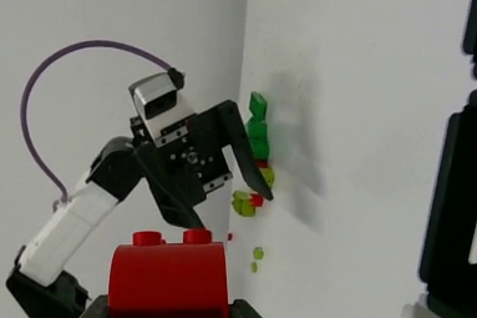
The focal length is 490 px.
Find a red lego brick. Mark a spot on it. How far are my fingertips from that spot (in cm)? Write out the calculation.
Where the fingertips would meet: pixel (172, 304), depth ≈ 14.9 cm
Red lego brick: pixel (168, 288), depth ≈ 13.1 cm
Forward = object depth - fingertip depth = 13.1 - 14.9 = -1.8 cm
Right of the fingertips ≈ -0.1 cm
Down from the fingertips ≈ -0.7 cm
Straight-line distance = √(forward² + right² + down²) = √((-1.8)² + (-0.1)² + (-0.7)²) = 1.9 cm
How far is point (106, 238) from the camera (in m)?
1.140
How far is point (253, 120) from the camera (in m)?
0.821
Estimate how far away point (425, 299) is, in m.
0.196
